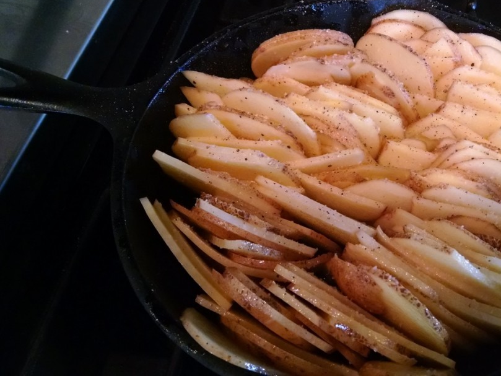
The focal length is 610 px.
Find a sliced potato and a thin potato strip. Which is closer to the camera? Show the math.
Sliced potato: pixel (399, 62), depth ≈ 39.1 cm
Thin potato strip: pixel (313, 212), depth ≈ 31.9 cm
Compare the depths: 31.9 < 39.1
Closer: thin potato strip
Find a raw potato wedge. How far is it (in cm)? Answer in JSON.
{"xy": [390, 301], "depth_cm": 28.4}
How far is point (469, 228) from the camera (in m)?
0.318
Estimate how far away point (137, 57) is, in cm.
45.9
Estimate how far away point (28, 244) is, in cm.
36.8
